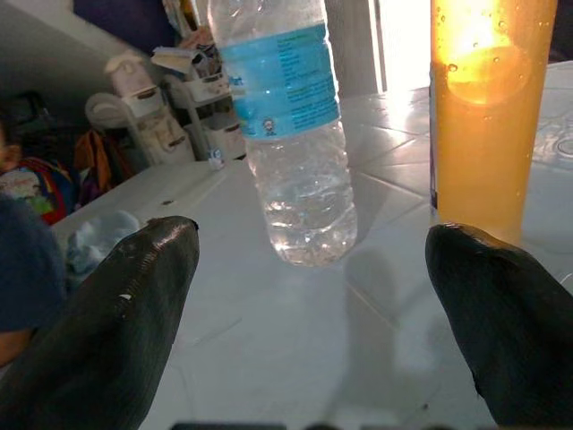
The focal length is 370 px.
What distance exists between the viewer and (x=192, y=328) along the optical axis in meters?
0.219

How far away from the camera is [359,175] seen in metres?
0.366

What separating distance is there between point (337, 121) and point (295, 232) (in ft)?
0.242

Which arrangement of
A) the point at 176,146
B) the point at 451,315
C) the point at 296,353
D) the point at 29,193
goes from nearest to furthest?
the point at 451,315 < the point at 296,353 < the point at 29,193 < the point at 176,146

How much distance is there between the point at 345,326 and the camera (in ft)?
0.641

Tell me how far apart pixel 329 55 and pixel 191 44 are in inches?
57.05

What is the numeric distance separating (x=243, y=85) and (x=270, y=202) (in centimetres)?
7.2

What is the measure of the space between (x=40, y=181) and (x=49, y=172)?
0.045 m

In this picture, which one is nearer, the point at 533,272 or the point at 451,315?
the point at 533,272

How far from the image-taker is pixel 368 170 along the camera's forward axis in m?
0.374

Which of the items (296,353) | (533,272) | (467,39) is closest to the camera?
(533,272)

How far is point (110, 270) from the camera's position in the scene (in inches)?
2.65

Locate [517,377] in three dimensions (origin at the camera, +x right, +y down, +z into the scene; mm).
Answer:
(40, 29, 64)

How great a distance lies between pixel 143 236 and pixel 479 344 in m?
0.075

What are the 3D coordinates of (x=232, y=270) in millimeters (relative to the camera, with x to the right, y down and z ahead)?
(-43, 42, 266)

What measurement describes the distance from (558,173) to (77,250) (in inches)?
37.77

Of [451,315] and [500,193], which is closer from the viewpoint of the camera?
[451,315]

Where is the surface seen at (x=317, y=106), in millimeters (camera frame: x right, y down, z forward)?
(15, -59, 201)

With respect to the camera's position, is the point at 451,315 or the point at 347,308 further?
the point at 347,308

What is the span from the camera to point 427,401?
15.0cm

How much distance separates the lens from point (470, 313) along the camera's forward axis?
0.258 ft

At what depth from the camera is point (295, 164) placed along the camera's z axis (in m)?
0.213

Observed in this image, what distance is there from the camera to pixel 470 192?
193mm
